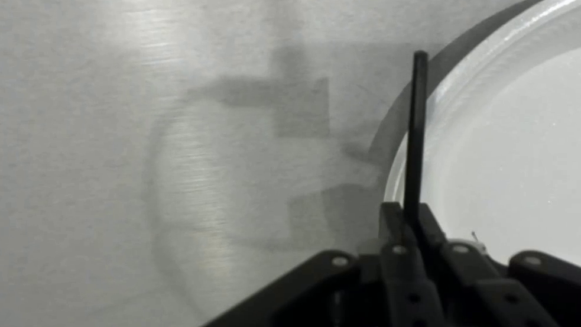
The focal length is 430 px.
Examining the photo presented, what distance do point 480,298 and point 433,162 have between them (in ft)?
0.45

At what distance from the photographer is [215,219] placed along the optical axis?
24.8 centimetres

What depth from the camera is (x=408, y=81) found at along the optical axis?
211 mm

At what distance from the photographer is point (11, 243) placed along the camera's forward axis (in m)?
0.25

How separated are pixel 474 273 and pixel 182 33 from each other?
0.522 ft

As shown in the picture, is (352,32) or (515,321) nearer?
(515,321)

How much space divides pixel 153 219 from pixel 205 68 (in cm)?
9.2

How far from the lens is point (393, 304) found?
0.306 ft

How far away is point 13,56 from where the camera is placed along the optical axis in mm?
207

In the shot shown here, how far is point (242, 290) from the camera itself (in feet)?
0.89

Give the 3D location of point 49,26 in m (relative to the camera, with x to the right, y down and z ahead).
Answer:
(-0.105, -0.060, 0.201)

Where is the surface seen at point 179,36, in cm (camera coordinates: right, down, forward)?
(-5.0, -5.7, 20.2)

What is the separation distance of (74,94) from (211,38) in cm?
7.1

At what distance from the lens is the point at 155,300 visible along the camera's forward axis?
0.28m

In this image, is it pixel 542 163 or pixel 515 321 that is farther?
pixel 542 163

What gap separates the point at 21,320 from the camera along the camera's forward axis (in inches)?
11.04
